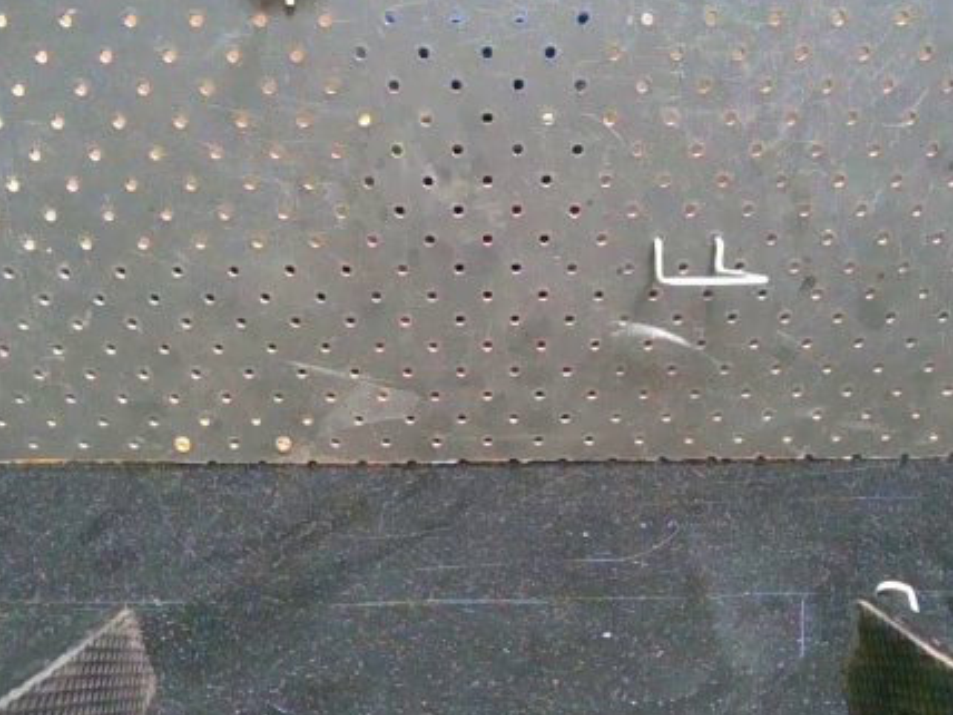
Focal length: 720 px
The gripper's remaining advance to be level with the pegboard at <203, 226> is 0.241 m.
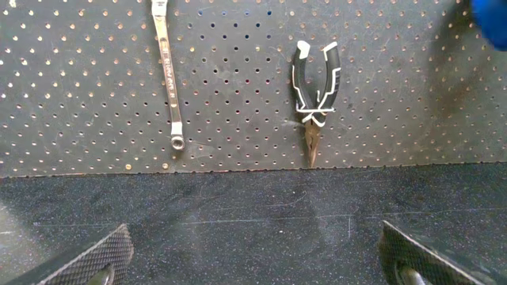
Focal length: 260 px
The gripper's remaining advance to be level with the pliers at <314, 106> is 0.254 m.
